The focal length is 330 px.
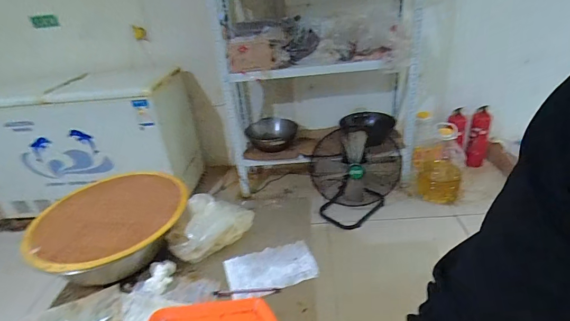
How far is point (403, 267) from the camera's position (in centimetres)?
180.7

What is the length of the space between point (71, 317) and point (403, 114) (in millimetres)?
2130

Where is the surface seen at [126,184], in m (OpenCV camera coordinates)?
(-0.459, 0.070, 0.970)

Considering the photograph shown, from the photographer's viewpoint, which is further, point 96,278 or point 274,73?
point 274,73

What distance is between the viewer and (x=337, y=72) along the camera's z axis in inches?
82.78

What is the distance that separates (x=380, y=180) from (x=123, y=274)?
1.744m

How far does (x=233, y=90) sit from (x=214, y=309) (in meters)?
1.937

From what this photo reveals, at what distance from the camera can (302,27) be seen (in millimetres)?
2105

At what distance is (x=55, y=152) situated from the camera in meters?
2.106

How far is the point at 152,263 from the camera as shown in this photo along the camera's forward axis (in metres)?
0.797

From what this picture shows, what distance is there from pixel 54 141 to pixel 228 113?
3.618ft

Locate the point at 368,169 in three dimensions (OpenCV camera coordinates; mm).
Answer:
(498, 52, 2003)

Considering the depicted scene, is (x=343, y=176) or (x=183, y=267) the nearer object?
(x=183, y=267)

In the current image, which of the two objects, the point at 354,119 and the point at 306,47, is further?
the point at 354,119

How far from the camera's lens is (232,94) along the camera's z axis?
234.6cm

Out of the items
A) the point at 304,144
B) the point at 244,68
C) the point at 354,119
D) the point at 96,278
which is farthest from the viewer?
the point at 354,119

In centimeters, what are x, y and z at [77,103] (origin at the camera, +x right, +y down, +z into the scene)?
(-120.3, -33.3, 194.6)

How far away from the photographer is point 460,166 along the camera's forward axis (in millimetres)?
2234

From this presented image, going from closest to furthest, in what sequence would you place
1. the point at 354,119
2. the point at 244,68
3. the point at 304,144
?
the point at 244,68, the point at 304,144, the point at 354,119

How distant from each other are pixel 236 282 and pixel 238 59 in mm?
1534

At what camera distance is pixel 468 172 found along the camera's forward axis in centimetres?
223.1

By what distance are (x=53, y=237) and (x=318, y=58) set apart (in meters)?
1.654

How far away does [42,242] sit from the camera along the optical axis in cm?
76.9
